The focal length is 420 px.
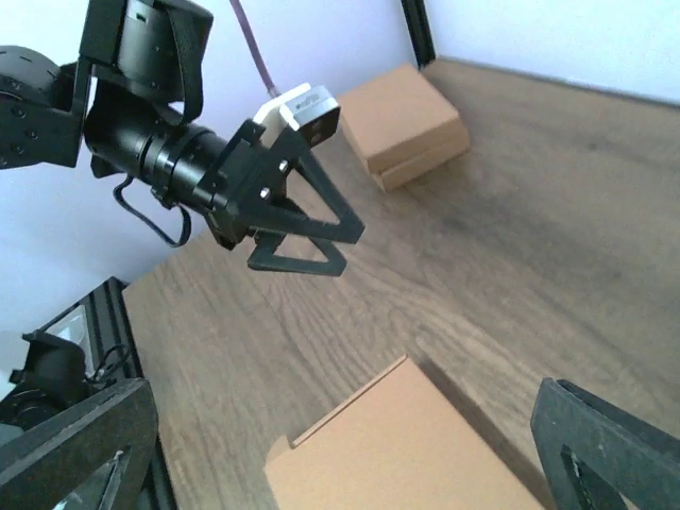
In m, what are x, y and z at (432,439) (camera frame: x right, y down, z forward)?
(0.075, 0.145, 0.323)

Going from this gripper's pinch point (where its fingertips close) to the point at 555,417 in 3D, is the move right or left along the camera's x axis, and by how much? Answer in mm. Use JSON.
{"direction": "right", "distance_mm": 44}

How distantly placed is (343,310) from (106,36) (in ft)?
1.114

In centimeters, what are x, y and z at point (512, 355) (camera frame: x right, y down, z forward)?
(15.9, 9.1, 37.6)

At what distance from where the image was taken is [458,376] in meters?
0.383

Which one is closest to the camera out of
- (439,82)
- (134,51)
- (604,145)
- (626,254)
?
(134,51)

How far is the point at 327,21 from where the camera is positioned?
0.712 metres

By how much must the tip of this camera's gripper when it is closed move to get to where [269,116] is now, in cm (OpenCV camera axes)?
(-5.1, -13.4, 20.2)

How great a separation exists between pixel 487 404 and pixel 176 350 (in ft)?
1.284

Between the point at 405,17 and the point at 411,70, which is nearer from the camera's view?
the point at 411,70

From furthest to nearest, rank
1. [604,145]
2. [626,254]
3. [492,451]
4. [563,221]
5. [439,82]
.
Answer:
[439,82]
[604,145]
[563,221]
[626,254]
[492,451]

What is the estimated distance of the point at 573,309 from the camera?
1.249 feet

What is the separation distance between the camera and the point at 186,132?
282 millimetres

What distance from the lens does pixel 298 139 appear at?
0.836 feet

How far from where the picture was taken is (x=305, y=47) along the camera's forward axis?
2.339 ft

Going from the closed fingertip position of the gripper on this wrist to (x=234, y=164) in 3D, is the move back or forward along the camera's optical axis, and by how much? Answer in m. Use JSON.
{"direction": "forward", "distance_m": 0.158}

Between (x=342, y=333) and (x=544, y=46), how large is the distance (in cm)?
51.9

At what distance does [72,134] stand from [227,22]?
47.1 centimetres

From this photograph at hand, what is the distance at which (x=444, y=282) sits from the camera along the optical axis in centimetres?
45.4

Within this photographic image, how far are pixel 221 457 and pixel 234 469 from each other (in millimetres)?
22

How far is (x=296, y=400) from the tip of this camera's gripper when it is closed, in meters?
0.359

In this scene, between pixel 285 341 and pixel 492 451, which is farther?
pixel 285 341

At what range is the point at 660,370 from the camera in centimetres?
32.4

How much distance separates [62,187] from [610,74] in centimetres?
80.4

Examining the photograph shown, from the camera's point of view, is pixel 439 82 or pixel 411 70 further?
pixel 439 82

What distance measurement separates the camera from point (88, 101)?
0.264m

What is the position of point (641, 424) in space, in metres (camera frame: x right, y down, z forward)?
(0.051, 0.029, 0.069)
